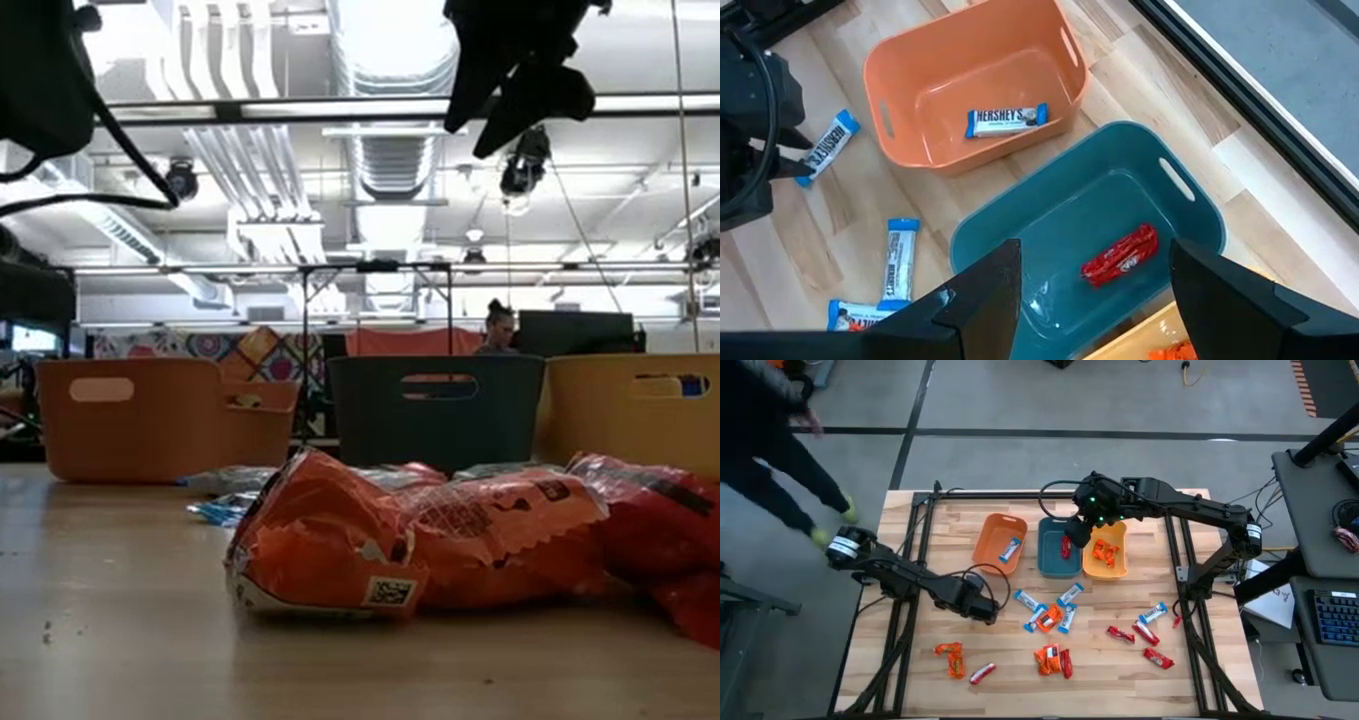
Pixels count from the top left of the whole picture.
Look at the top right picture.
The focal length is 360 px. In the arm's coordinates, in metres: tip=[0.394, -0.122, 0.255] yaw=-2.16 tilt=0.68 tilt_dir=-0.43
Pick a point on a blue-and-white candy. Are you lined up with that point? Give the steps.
Blue-and-white candy: at (1005, 117)
Spot straight below the gripper: (1116, 296)
Offset right in the picture: about -0.115 m
Offset up in the picture: about 0.189 m
Picture right, in the arm's axes = (cos(yaw), sin(yaw)) = (cos(-2.16), sin(-2.16)) = (-0.556, -0.831)
Picture up, in the arm's axes = (-sin(yaw), cos(yaw)) = (0.831, -0.556)
Move = offset right * picture right + offset up * picture up = -0.115 * (-0.556, -0.831) + 0.189 * (0.831, -0.556) = (0.221, -0.010) m
New position = tip + move = (0.394, -0.122) + (0.221, -0.010) = (0.615, -0.132) m
Distance to move = sqrt(0.221^2 + (-0.010)^2) = 0.221 m
Lined up (within 0.02 m)? 0.221 >= 0.02, so no
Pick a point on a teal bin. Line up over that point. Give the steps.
Teal bin: at (1050, 254)
Spot straight below the gripper: (1116, 296)
Offset right in the picture: about -0.065 m
Offset up in the picture: about 0.040 m
Picture right, in the arm's axes = (cos(yaw), sin(yaw)) = (cos(-2.16), sin(-2.16)) = (-0.556, -0.831)
Picture up, in the arm's axes = (-sin(yaw), cos(yaw)) = (0.831, -0.556)
Move = offset right * picture right + offset up * picture up = -0.065 * (-0.556, -0.831) + 0.040 * (0.831, -0.556) = (0.069, 0.032) m
New position = tip + move = (0.394, -0.122) + (0.069, 0.032) = (0.463, -0.090) m
Distance to move = sqrt(0.069^2 + 0.032^2) = 0.076 m
Already lined up (within 0.02 m)? 0.076 >= 0.02, so no
